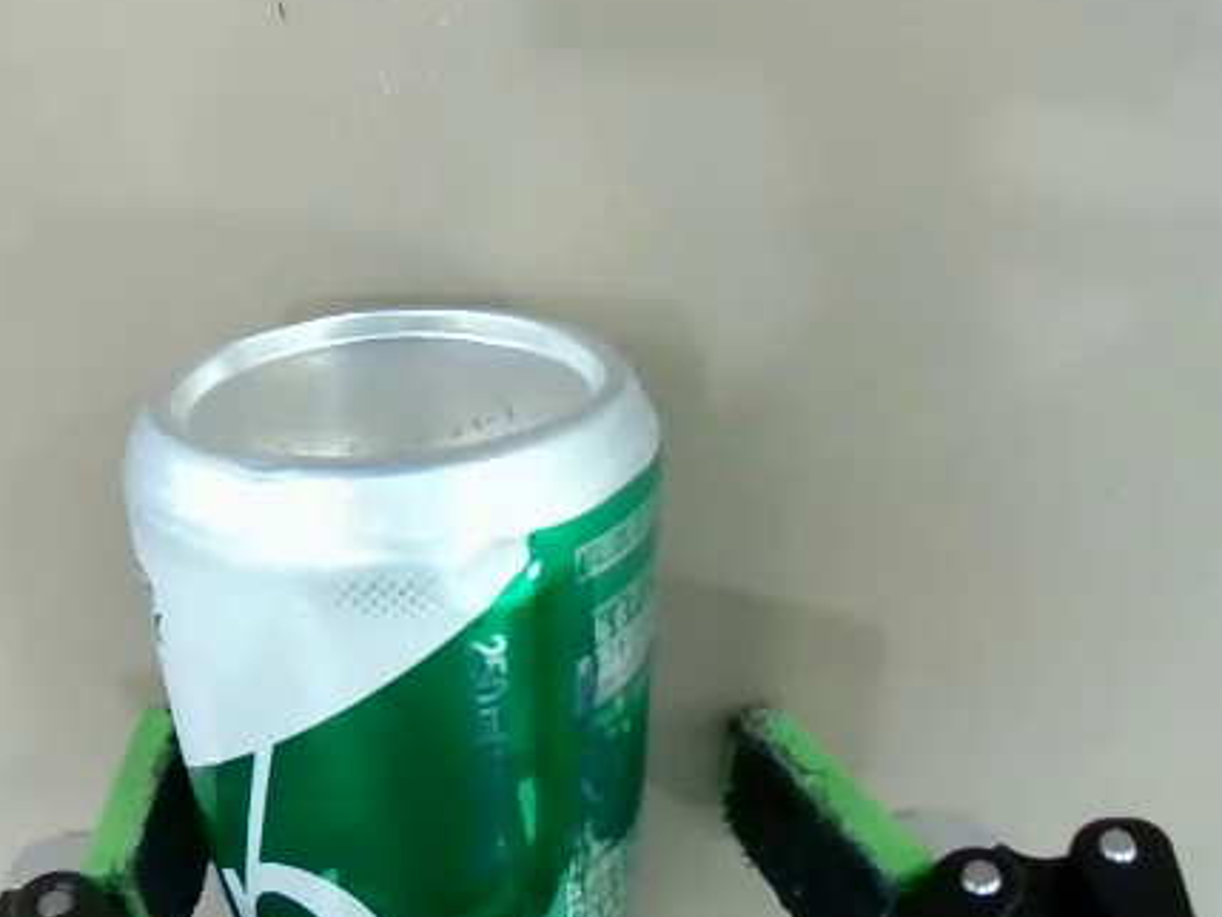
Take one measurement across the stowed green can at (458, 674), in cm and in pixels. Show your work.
Physical size ~ 4.7 cm
Edges: (173, 696), (650, 660)
Size in pixels = sqrt((650 - 173)**2 + (696 - 660)**2) = 478 px
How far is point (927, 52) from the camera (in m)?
0.100
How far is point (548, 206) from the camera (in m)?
0.112
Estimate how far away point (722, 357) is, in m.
0.116
